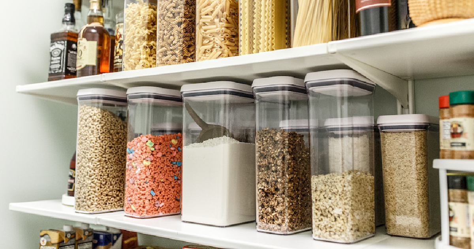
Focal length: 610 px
<question>Estimate the distance between the camera and the whiskey bottle at pixel (x=64, y=48). I need it in cm. Just the number.</question>
<answer>125.1</answer>
<question>How far off is the clear storage container at pixel (x=341, y=155) from whoever took this picture (cm)? Just the number.</question>
<answer>91.7</answer>
<question>Tell me the distance from the viewpoint to the container of white flour at pixel (x=218, y=154). I need it in cm. Just the number.</question>
<answer>101.9</answer>
<question>what depth is the surface at (x=360, y=84) at
I need it in cm. Just the number.</question>
<answer>94.1</answer>
